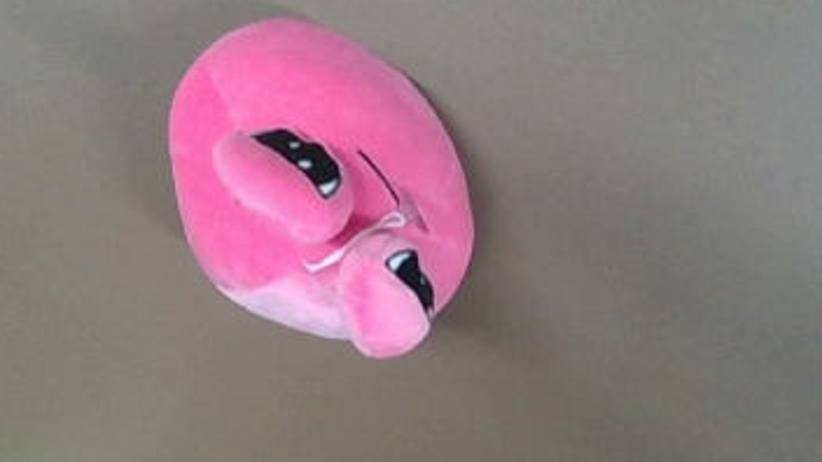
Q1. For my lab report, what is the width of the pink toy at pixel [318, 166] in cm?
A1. 17.5 cm.

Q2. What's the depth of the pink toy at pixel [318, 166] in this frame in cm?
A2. 38.5 cm.

